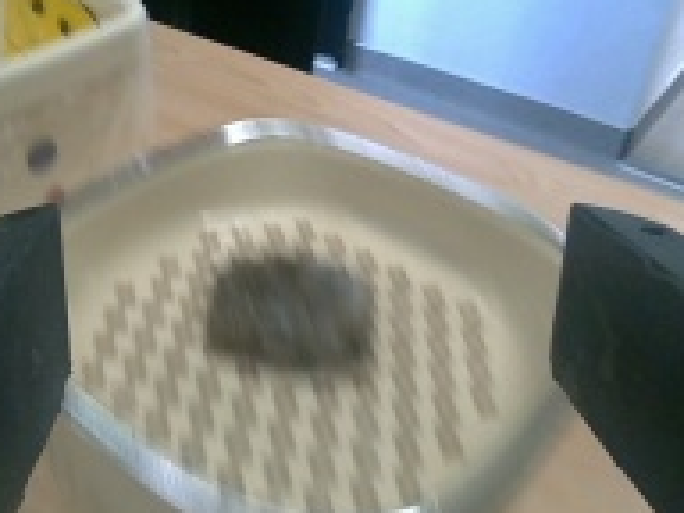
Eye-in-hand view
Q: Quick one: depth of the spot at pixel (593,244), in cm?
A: 9.8 cm
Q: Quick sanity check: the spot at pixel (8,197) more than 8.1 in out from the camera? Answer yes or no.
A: Yes
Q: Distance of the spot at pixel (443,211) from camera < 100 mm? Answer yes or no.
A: No
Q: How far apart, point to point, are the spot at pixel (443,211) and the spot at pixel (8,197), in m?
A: 0.161 m
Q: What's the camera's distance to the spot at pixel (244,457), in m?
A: 0.190 m
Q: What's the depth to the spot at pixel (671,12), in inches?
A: 68.4 in
